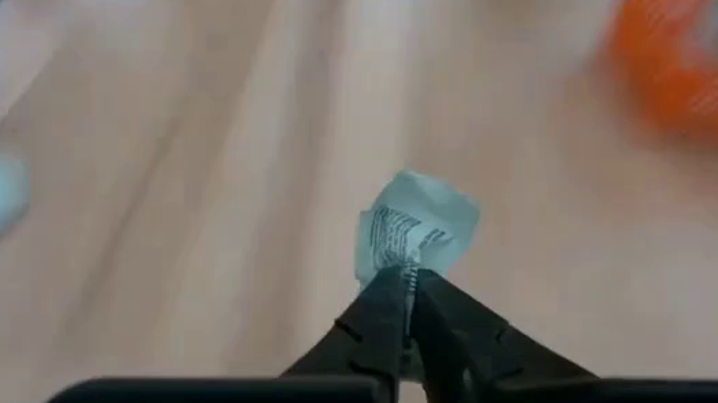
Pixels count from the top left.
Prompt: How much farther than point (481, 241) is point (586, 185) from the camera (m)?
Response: The depth gap between point (481, 241) and the farther point (586, 185) is 0.03 meters.

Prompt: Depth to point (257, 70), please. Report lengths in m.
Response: Point (257, 70) sits 0.23 meters from the camera.

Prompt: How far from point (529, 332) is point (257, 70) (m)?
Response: As the crow flies, point (257, 70) to point (529, 332) is 0.17 meters.

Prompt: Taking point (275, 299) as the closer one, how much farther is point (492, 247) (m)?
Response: Point (492, 247) is more remote from the camera than point (275, 299) by 0.03 meters.

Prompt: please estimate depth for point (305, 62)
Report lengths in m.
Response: The scene depth at point (305, 62) is 0.24 meters.

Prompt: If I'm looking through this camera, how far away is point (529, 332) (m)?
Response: Along the camera's viewing axis, point (529, 332) is 0.17 meters out.

